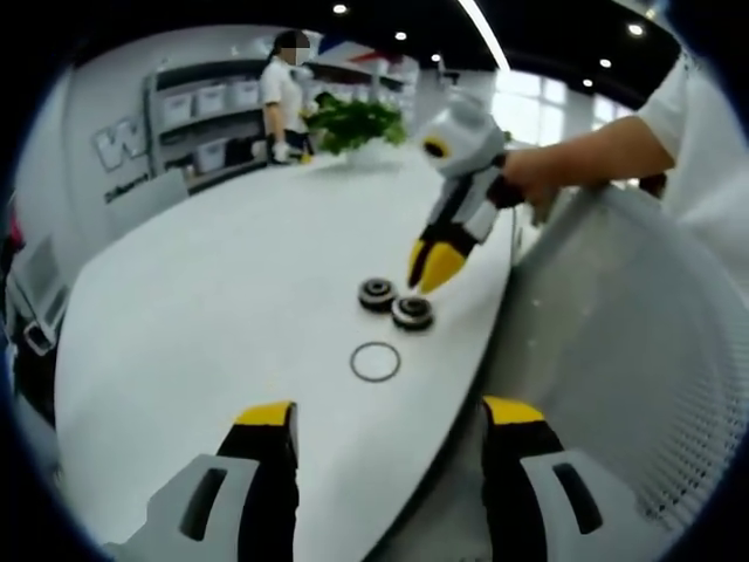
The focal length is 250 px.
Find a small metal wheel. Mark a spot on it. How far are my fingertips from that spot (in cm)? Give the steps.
Where the fingertips would meet: pixel (389, 405), depth ~ 11.6 cm
Small metal wheel: pixel (378, 293), depth ~ 26.6 cm
Forward = object depth - fingertip depth = 26.6 - 11.6 = 15.0 cm
Right of the fingertips ~ -0.7 cm
Down from the fingertips ~ -5.3 cm
Total distance = sqrt(forward**2 + right**2 + down**2) = sqrt(15.0**2 + (-0.7)**2 + (-5.3)**2) = 15.9 cm
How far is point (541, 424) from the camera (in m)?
0.071
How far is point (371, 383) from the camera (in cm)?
20.3
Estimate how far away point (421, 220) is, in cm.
47.2
